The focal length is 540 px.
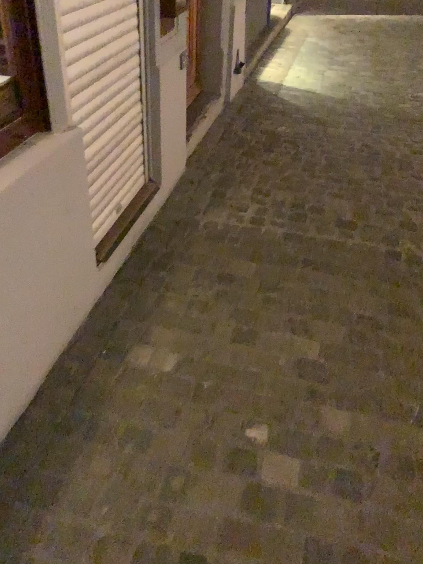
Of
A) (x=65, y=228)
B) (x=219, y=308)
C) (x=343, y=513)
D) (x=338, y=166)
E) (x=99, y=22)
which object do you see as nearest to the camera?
(x=343, y=513)

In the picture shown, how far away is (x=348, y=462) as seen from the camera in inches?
60.5

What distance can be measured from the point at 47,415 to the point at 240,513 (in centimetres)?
61

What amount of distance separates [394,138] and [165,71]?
6.32 feet

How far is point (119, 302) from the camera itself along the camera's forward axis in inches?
80.5

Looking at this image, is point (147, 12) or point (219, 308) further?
point (147, 12)

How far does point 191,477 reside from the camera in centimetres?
145

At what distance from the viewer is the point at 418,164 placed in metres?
3.37

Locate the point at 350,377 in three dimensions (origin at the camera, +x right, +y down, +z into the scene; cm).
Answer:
(46, 31, 181)

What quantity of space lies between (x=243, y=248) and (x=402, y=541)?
4.43ft

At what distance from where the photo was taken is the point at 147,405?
1.65 metres

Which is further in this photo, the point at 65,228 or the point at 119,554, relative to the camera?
the point at 65,228

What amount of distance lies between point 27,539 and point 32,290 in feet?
2.05

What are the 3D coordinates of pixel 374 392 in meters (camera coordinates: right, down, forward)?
(0.52, 0.35, 1.76)

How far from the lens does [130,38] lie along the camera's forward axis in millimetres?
2102

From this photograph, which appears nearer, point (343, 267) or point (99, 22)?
point (99, 22)

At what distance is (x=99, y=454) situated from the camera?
149 cm

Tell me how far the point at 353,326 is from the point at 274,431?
61 cm

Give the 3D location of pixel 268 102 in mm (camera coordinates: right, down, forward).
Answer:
(450, -1412, 4219)

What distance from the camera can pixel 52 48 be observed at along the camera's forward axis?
1487 mm

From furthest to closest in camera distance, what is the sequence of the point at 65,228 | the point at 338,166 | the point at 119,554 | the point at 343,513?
the point at 338,166
the point at 65,228
the point at 343,513
the point at 119,554

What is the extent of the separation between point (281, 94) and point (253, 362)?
3185 millimetres

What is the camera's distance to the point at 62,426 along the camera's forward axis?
61.3 inches
